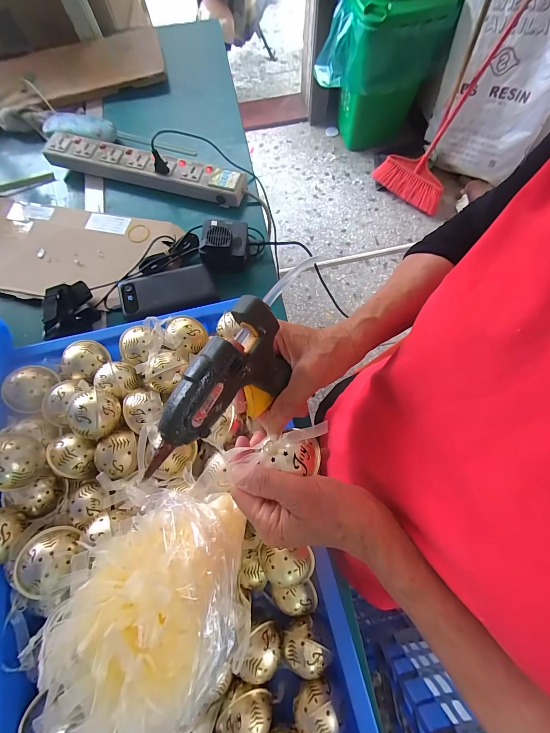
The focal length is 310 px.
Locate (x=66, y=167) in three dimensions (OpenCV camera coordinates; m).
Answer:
(-0.406, -0.389, 0.596)

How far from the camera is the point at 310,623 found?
0.347 meters

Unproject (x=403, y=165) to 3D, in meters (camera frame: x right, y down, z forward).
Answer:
(0.585, -0.915, 1.387)

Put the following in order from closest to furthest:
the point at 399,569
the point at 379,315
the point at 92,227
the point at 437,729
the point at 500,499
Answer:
the point at 500,499
the point at 399,569
the point at 379,315
the point at 437,729
the point at 92,227

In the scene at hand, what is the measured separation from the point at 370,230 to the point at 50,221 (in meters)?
1.303

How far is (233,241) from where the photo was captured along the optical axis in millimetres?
507

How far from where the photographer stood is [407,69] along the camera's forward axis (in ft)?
4.043

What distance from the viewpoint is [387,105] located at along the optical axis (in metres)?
1.390

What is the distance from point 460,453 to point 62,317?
1.680ft

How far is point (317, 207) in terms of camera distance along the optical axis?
1.509 meters

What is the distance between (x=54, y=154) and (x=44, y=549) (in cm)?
67.6

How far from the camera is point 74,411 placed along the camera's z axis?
0.331 meters

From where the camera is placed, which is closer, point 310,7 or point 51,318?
point 51,318

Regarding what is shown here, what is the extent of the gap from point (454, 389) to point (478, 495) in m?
0.060

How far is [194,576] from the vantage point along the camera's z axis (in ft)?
0.774

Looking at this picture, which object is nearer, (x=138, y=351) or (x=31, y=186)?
(x=138, y=351)

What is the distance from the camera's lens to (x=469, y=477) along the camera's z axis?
0.174 metres

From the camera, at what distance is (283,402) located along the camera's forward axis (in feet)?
0.792

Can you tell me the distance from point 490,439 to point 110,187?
0.736m

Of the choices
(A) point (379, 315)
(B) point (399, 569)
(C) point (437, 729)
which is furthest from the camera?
(C) point (437, 729)

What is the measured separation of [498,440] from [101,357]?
426 mm

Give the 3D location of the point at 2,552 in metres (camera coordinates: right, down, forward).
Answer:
(-0.263, 0.180, 0.295)

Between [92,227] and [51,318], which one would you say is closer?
[51,318]
